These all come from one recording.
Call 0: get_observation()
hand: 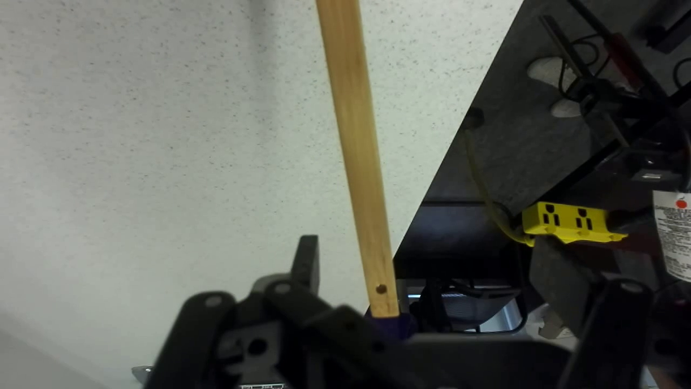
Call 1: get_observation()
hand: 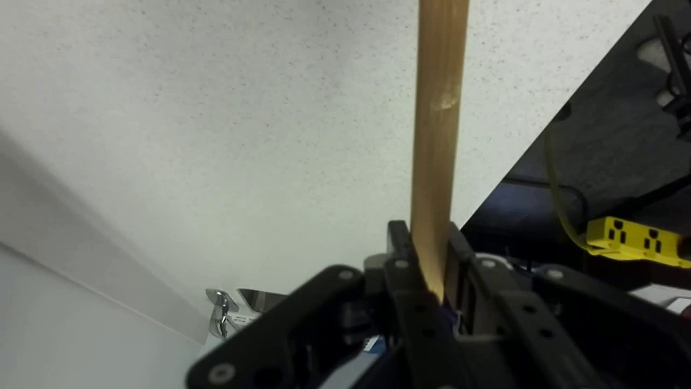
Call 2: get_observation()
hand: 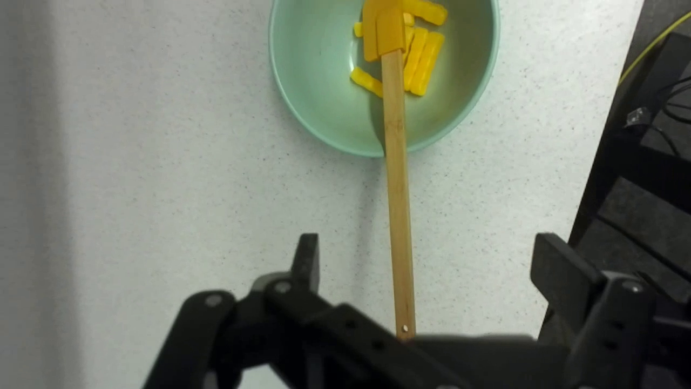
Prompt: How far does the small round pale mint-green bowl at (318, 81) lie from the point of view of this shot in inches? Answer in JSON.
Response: {"value_in": 13.7}

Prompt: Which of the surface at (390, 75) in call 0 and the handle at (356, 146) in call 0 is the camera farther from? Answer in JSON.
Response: {"value": "surface at (390, 75) in call 0"}

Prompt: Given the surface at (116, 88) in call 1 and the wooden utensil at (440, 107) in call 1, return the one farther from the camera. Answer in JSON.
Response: {"value": "surface at (116, 88) in call 1"}

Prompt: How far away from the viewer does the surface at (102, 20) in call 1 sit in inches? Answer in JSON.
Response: {"value_in": 11.6}

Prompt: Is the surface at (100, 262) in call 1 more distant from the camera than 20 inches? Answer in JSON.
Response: {"value": true}

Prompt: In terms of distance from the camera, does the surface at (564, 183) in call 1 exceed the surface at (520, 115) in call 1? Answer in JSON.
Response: {"value": true}

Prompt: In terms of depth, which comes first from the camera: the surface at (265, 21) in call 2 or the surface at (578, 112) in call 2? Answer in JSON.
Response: {"value": "surface at (578, 112) in call 2"}

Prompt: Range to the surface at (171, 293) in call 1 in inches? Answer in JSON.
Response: {"value_in": 41.7}

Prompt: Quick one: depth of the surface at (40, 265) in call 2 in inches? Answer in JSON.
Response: {"value_in": 21.6}

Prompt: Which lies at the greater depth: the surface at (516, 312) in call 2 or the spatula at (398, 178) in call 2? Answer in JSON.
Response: {"value": "surface at (516, 312) in call 2"}

